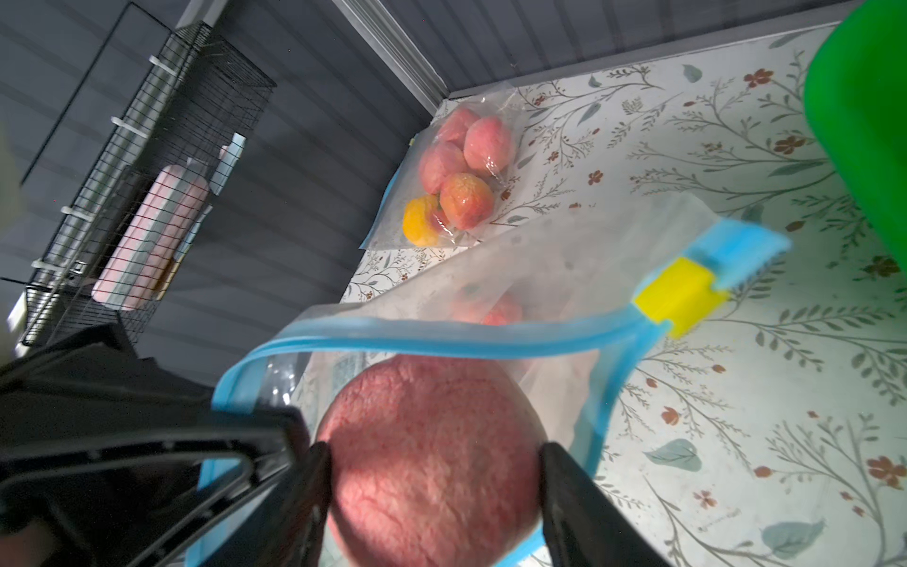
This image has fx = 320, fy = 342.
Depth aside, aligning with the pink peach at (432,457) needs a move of 0.003 meters to the left and 0.013 meters up.
